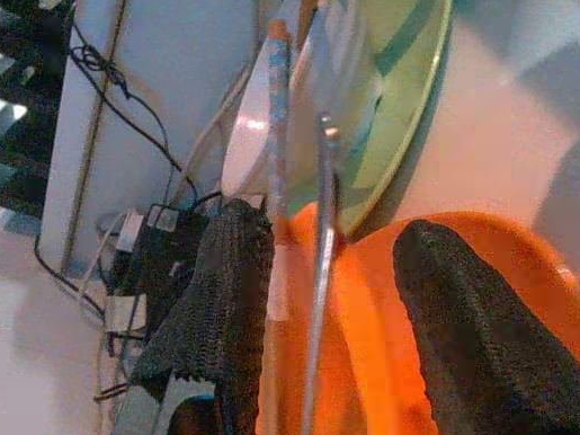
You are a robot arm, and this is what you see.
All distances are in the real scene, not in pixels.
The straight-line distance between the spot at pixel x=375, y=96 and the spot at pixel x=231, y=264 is 8.4 inches.
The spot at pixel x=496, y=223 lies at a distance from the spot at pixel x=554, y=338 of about 2.8 inches.
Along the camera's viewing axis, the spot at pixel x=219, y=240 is 3.4 inches out.
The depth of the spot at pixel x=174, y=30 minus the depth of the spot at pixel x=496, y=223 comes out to 12.7 inches.
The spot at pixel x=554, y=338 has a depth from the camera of 2.6 inches.
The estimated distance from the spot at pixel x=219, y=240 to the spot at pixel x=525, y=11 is 6.7 inches.
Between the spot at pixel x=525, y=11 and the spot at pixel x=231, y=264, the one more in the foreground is the spot at pixel x=231, y=264.
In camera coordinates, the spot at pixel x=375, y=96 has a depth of 10.5 inches.
